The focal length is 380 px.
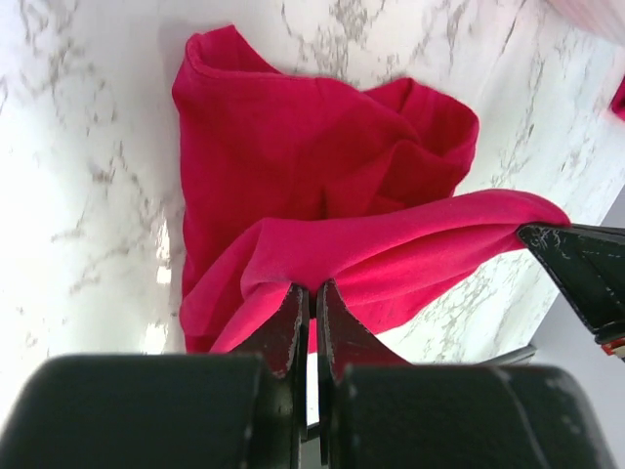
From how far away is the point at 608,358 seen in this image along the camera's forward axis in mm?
745

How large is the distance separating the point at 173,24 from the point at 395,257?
16.1 centimetres

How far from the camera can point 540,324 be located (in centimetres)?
84.1

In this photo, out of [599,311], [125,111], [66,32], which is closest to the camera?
[66,32]

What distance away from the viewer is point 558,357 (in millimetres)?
821

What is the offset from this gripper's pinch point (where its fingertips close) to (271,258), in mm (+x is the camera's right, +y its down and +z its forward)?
(-17, -10, 5)

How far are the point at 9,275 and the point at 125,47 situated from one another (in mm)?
133

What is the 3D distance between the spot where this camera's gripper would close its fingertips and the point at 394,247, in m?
0.059

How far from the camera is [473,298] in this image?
536 mm

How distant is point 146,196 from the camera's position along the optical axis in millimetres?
221

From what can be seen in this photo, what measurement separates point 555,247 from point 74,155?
294 millimetres

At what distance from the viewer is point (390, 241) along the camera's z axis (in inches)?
7.10

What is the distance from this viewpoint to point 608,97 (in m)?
0.485

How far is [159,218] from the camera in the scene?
23.1cm

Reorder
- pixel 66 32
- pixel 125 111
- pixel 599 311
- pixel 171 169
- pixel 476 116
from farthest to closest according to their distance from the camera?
1. pixel 476 116
2. pixel 599 311
3. pixel 171 169
4. pixel 125 111
5. pixel 66 32

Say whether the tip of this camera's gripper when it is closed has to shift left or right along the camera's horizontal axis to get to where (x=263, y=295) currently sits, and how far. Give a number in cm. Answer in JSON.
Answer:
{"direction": "left", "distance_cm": 2.2}

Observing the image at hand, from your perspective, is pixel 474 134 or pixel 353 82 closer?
pixel 353 82

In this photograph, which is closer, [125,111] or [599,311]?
[125,111]

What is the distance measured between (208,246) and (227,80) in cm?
10.0

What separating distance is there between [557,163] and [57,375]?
57.5 cm

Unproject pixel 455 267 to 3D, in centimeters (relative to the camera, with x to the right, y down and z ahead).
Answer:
(8.3, 1.9, 23.1)

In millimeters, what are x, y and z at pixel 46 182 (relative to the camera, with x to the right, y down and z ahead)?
(-136, -27, 190)

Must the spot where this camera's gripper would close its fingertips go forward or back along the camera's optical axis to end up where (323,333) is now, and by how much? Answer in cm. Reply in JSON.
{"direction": "back", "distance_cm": 5.9}

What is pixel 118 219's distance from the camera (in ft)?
0.715

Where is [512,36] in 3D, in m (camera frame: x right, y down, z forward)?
(0.170, -0.175, 0.331)

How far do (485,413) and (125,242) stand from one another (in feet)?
0.768

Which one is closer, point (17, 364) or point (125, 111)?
point (125, 111)
